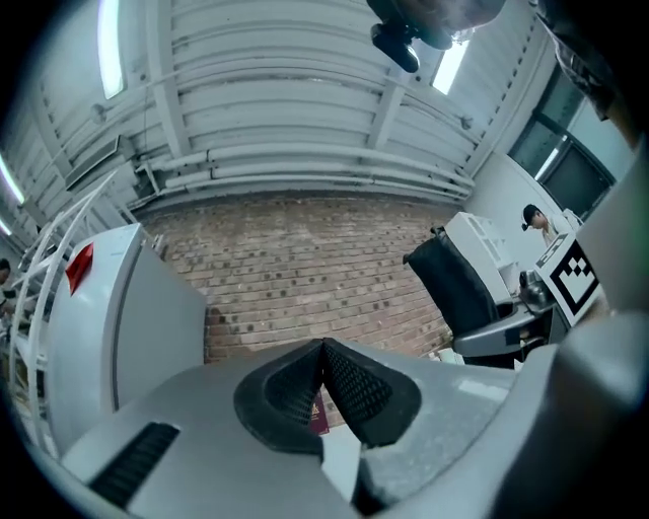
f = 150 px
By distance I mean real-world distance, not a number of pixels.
Q1. Based on this photo, what's the distance between the spot at pixel (402,145) and the spot at pixel (253,135)?
A1. 66.1 inches

Q2. Give the depth of the spot at pixel (338,139) relative to the camera.
A2. 54.3 inches

Q3. As seen in the photo, which lies farther from the camera: the spot at pixel (350,281) or the spot at pixel (253,135)?
A3. The spot at pixel (253,135)

